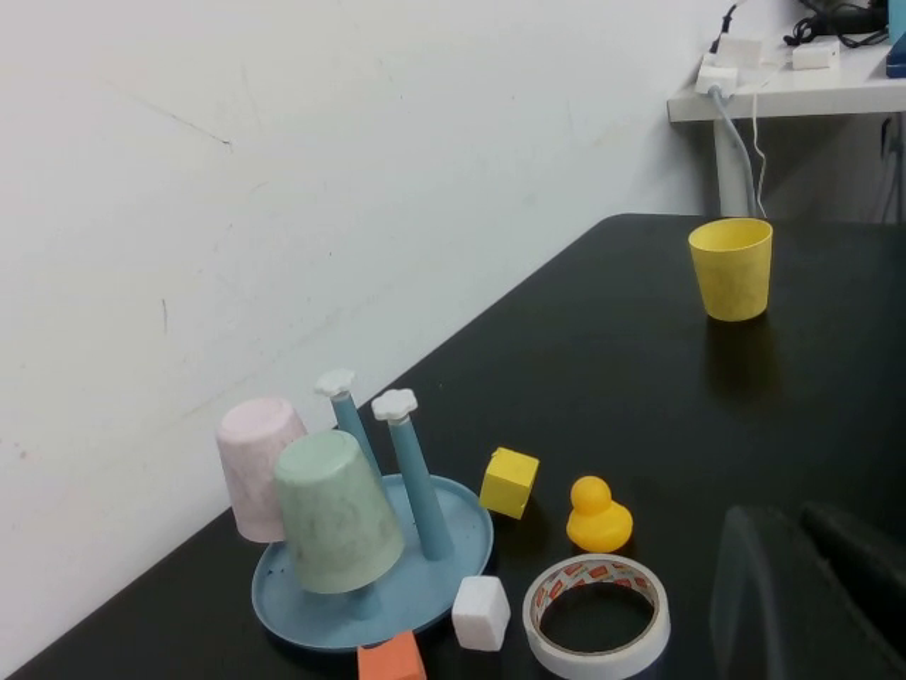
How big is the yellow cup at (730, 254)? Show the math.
Actual size ≈ 10.8 cm
Opposite edges: (730, 218), (730, 320)
Size in the image = 320 − 218 = 102 px
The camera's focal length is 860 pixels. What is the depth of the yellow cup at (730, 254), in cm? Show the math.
Depth = focal length × actual size ÷ size in the image = 860 × 10.8 ÷ 102 = 91.1 cm
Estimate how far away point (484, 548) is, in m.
0.634
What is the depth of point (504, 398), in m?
0.842
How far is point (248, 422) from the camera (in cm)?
56.5
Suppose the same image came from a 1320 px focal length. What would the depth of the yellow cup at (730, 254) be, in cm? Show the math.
Depth = focal length × actual size ÷ size in the image = 1320 × 10.8 ÷ 102 = 139.8 cm
